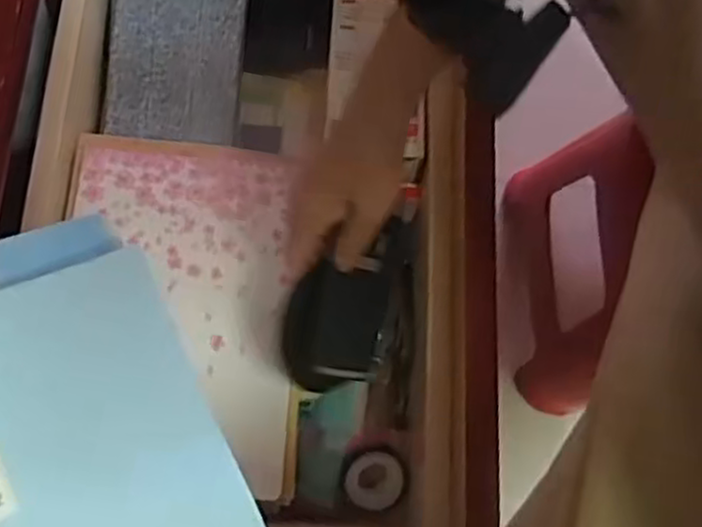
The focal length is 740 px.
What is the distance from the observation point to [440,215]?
0.491 metres

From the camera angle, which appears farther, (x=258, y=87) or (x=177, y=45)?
(x=258, y=87)

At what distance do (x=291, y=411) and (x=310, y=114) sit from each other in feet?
0.898

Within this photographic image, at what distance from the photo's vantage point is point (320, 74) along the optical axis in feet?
2.229

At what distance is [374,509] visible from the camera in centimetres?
58.9

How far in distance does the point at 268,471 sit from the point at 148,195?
9.05 inches

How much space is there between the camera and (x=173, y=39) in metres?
0.595

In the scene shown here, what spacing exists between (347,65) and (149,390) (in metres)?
0.384

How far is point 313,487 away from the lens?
0.582 metres

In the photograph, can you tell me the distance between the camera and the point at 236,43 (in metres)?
0.614

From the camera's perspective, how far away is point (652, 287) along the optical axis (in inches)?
16.09

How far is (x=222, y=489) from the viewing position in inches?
12.43

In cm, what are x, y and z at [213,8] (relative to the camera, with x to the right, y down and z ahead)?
(-11.7, -21.6, 60.8)

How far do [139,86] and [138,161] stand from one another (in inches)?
2.89

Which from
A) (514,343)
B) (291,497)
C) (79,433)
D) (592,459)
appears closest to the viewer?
(79,433)

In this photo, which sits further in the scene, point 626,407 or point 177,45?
point 177,45

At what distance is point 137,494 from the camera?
300 mm

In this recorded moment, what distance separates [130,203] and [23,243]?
0.871 ft

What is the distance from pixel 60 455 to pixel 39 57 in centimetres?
58.1

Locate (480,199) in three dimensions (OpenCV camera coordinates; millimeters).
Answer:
(82, -42, 485)

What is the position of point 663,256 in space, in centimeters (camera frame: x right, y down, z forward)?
(16.6, -0.5, 41.3)

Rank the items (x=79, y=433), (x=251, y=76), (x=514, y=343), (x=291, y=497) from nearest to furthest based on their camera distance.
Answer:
1. (x=79, y=433)
2. (x=291, y=497)
3. (x=251, y=76)
4. (x=514, y=343)
